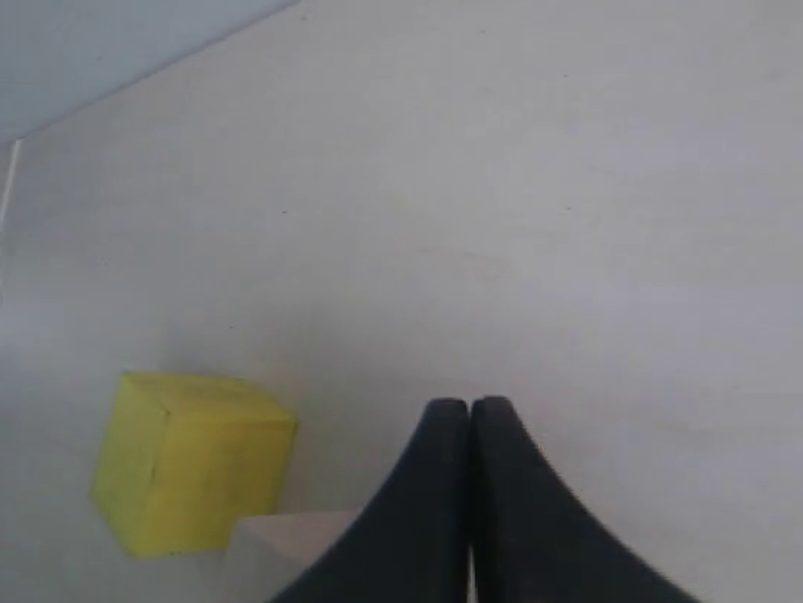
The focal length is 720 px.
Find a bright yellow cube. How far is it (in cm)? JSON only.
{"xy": [196, 447], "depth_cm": 30.4}
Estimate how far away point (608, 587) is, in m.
0.07
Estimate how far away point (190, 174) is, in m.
0.48
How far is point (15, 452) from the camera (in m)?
0.61
